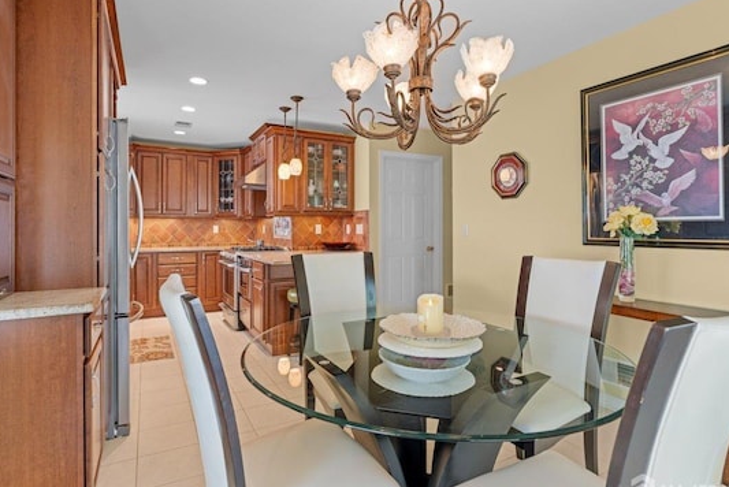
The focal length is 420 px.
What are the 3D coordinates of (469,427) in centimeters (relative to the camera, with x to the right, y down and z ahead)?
(26, 46, 105)

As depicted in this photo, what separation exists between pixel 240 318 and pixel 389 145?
8.61ft

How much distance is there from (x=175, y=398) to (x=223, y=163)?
385 cm

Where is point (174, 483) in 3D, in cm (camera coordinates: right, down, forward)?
(-87, 110, 195)

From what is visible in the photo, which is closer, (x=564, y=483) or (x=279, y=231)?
(x=564, y=483)

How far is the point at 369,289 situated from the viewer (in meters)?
2.47

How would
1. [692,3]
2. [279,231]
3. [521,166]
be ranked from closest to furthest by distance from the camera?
[692,3] < [521,166] < [279,231]

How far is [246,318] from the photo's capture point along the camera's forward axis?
4507 millimetres

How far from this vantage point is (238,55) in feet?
9.63

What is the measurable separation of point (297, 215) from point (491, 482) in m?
4.07

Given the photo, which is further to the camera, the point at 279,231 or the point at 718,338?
the point at 279,231

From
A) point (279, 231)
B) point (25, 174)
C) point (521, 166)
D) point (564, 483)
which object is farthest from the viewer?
point (279, 231)

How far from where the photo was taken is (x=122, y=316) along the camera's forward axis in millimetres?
2406

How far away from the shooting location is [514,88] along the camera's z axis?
3.38 m

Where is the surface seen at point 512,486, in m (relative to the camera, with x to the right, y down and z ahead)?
(0.40, 0.65, 1.15)

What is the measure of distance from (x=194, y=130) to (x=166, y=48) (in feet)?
8.02

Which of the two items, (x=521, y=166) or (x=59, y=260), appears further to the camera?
(x=521, y=166)

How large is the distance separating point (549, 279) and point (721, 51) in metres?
1.50

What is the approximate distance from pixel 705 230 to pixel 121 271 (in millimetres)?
3216

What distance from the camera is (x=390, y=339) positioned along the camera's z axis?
1463mm

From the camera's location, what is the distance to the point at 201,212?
5846mm

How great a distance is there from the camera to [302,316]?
7.44 ft

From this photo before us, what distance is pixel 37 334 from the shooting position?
58.4 inches
